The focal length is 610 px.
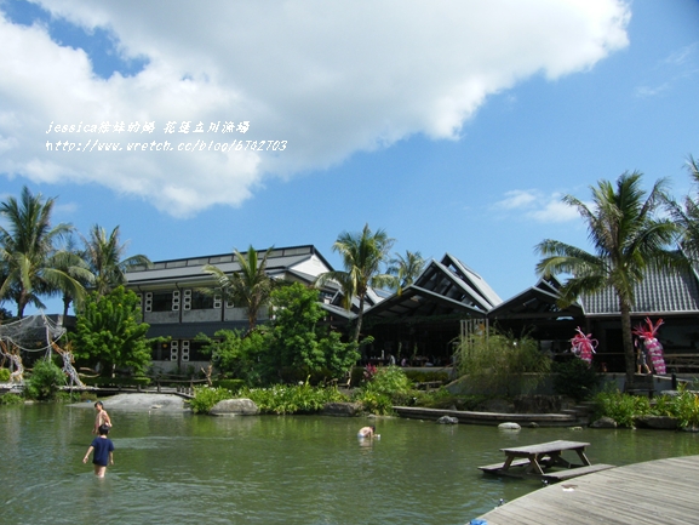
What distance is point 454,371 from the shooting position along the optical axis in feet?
86.4

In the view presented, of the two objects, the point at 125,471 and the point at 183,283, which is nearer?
the point at 125,471

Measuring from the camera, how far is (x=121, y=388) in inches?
1236

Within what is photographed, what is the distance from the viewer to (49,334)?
30938 millimetres

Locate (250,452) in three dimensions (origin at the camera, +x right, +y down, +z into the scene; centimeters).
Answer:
(-238, 456, 1454)

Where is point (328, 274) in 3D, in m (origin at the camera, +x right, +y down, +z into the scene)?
(-1.00, 0.59, 29.59)

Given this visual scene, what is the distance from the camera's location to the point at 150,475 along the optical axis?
11.9 m

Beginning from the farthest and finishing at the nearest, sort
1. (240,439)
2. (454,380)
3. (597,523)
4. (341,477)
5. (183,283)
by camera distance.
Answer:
(183,283), (454,380), (240,439), (341,477), (597,523)

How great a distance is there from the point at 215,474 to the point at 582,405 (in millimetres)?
14078

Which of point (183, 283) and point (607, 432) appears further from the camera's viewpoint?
point (183, 283)

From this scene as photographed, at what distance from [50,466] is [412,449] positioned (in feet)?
27.2

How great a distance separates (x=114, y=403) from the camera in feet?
85.3

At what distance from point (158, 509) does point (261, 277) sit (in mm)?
22436

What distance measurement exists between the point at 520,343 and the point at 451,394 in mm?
3486

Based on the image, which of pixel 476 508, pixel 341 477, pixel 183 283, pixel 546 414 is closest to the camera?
pixel 476 508

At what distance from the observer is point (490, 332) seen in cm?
2680

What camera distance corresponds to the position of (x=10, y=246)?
33.7 m

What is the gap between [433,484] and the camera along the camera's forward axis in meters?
11.2

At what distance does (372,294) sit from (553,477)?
27.8 m

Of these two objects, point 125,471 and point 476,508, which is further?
point 125,471

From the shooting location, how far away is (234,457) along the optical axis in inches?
545

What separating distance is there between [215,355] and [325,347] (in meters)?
8.28

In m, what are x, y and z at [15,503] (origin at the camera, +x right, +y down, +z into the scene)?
(-5.33, 3.84, 9.65)
